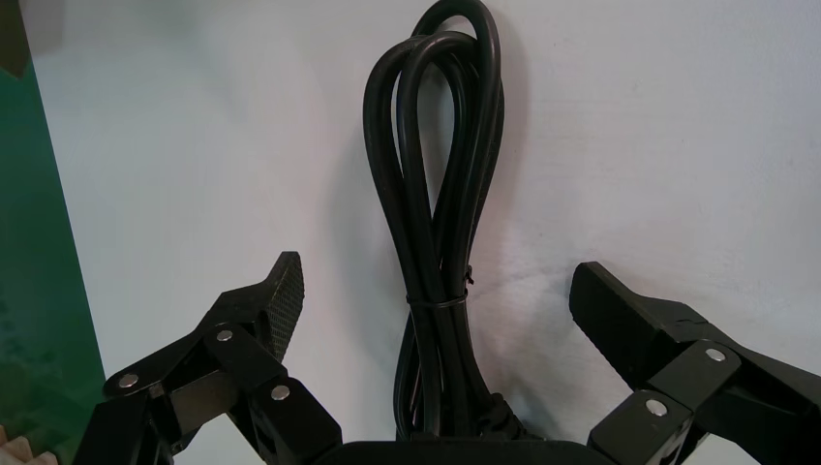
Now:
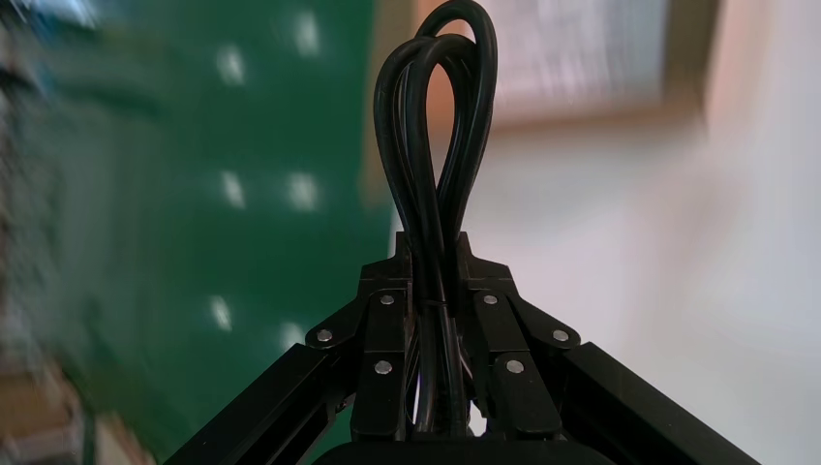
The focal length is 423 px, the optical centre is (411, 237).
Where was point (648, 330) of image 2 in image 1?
[313, 137]
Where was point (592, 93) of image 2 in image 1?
out of view
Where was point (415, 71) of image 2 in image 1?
moved
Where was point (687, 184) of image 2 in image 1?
out of view
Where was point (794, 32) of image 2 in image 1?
out of view
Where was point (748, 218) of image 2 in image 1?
out of view
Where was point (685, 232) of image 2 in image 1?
out of view
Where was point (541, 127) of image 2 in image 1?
out of view
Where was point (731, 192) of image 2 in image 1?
out of view
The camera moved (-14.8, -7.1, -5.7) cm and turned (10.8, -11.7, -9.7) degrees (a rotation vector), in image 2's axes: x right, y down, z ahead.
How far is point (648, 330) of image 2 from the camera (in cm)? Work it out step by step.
Match in image 1: (313, 137)
Lens distortion: small
Corrected for the turn = (313, 137) rotated by (-10.8, 11.7, 9.7) degrees = (413, 213)
Shift in x = 413 - 648 = -235 px
Pixels from centre = 413 - 411 = 2 px
Depth = (focal length * move right - pixels from centre * move ahead) / shift = (423 * (-14.8) - 2 * (-5.7)) / (-235) = (-6260.4 - (-11.4)) / (-235) = -6249 / (-235) = 26.6 cm
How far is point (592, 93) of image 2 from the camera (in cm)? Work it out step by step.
Match in image 1: out of view, so can't triangulate
Depth ≈ 28.4 cm
